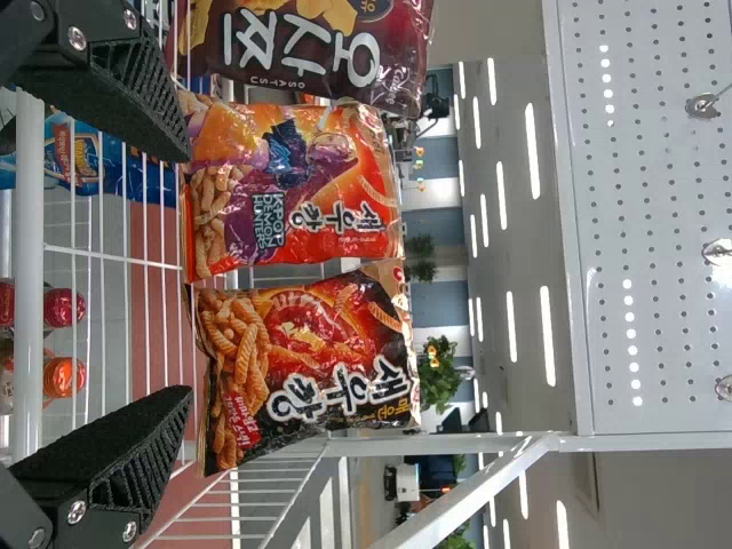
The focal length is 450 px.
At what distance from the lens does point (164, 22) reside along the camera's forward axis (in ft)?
1.414

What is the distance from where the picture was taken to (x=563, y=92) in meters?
0.454

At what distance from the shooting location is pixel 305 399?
15.51 inches

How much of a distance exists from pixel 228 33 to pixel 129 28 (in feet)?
1.166

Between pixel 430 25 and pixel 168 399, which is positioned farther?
pixel 430 25

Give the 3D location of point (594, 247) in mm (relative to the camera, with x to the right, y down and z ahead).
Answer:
(220, -24, 442)

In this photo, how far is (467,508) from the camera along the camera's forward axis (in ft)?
1.002

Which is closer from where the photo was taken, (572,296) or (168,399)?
(168,399)

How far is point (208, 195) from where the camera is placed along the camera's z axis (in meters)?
0.385

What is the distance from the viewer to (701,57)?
0.444m

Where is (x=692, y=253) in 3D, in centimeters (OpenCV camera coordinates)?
(31.1, -1.8, 43.2)

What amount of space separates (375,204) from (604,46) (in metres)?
0.283

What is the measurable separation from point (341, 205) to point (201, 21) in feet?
0.715

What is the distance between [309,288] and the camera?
0.414m

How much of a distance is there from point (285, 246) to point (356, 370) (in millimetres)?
133

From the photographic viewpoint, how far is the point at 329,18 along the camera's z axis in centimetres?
42.7

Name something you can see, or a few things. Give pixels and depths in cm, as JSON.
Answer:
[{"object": "pegboard", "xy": [652, 205], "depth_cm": 43.8}, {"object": "black-orange bag", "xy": [310, 360], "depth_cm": 40.0}]
